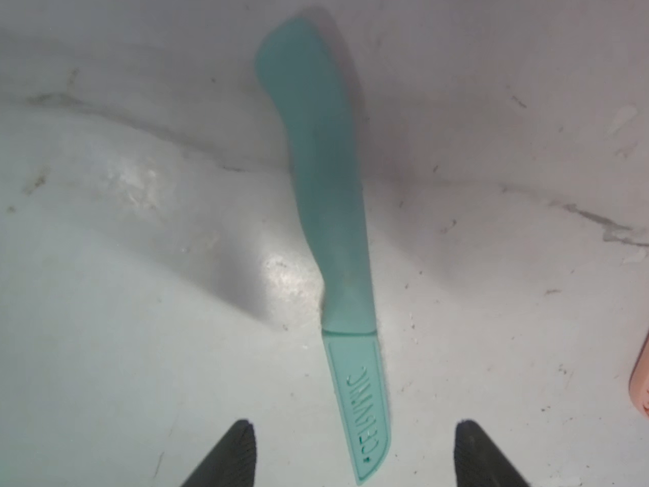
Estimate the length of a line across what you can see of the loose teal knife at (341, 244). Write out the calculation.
Physical size: about 15.5 cm
Opposite edges: (286, 20), (390, 443)
Apparent size = sqrt((390 - 286)^2 + (443 - 20)^2) = 436 px
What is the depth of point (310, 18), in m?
0.08
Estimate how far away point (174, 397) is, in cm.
12.6
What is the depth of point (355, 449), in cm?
15.6
